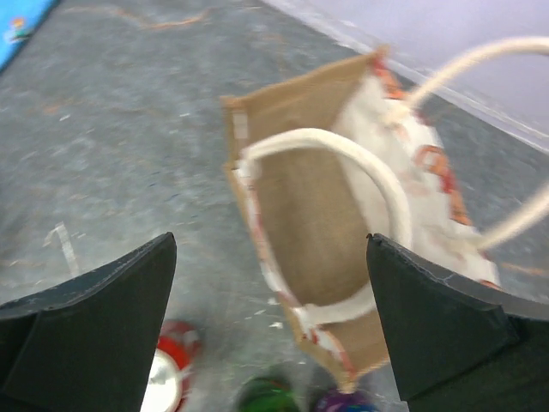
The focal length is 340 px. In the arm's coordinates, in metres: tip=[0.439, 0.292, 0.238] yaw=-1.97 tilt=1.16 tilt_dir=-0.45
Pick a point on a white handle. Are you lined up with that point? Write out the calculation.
White handle: at (534, 209)
Where the gripper would land, going straight down: (248, 276)
Error right in the image ≈ 0.156 m
Error up in the image ≈ 0.026 m
Image right, in the arm's axes = (cos(yaw), sin(yaw)) = (cos(-1.97), sin(-1.97)) = (-0.389, -0.921)
Image up, in the arm's axes = (-sin(yaw), cos(yaw)) = (0.921, -0.389)
Move = error right · image right + error up · image up = 0.156 · (-0.389, -0.921) + 0.026 · (0.921, -0.389) = (-0.037, -0.154) m
Target = tip + move = (0.439, 0.292) + (-0.037, -0.154) = (0.402, 0.138) m
Distance to move = √((-0.037)² + (-0.154)²) = 0.158 m
Lined up (within 0.02 m)? 0.158 ≥ 0.02, so no
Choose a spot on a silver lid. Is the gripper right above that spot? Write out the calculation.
Silver lid: at (163, 394)
Where the gripper would land, going straight down: (248, 276)
Error right in the image ≈ -0.062 m
Error up in the image ≈ -0.086 m
Image right, in the arm's axes = (cos(yaw), sin(yaw)) = (cos(-1.97), sin(-1.97)) = (-0.389, -0.921)
Image up, in the arm's axes = (-sin(yaw), cos(yaw)) = (0.921, -0.389)
Move = error right · image right + error up · image up = -0.062 · (-0.389, -0.921) + (-0.086) · (0.921, -0.389) = (-0.055, 0.091) m
Target = tip + move = (0.439, 0.292) + (-0.055, 0.091) = (0.384, 0.383) m
Distance to move = √((-0.055)² + 0.091²) = 0.106 m
Lined up (within 0.02 m)? 0.106 ≥ 0.02, so no
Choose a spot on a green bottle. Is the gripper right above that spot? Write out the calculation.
Green bottle: at (263, 394)
Where the gripper would land, going straight down: (248, 276)
Error right in the image ≈ 0.014 m
Error up in the image ≈ -0.109 m
Image right, in the arm's axes = (cos(yaw), sin(yaw)) = (cos(-1.97), sin(-1.97)) = (-0.389, -0.921)
Image up, in the arm's axes = (-sin(yaw), cos(yaw)) = (0.921, -0.389)
Move = error right · image right + error up · image up = 0.014 · (-0.389, -0.921) + (-0.109) · (0.921, -0.389) = (-0.106, 0.030) m
Target = tip + move = (0.439, 0.292) + (-0.106, 0.030) = (0.333, 0.322) m
Distance to move = √((-0.106)² + 0.030²) = 0.110 m
Lined up (within 0.02 m)? 0.110 ≥ 0.02, so no
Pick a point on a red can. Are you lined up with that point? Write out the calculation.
Red can: at (177, 347)
Where the gripper would land, going straight down: (248, 276)
Error right in the image ≈ -0.056 m
Error up in the image ≈ -0.058 m
Image right, in the arm's axes = (cos(yaw), sin(yaw)) = (cos(-1.97), sin(-1.97)) = (-0.389, -0.921)
Image up, in the arm's axes = (-sin(yaw), cos(yaw)) = (0.921, -0.389)
Move = error right · image right + error up · image up = -0.056 · (-0.389, -0.921) + (-0.058) · (0.921, -0.389) = (-0.032, 0.074) m
Target = tip + move = (0.439, 0.292) + (-0.032, 0.074) = (0.407, 0.366) m
Distance to move = √((-0.032)² + 0.074²) = 0.081 m
Lined up (within 0.02 m)? 0.081 ≥ 0.02, so no
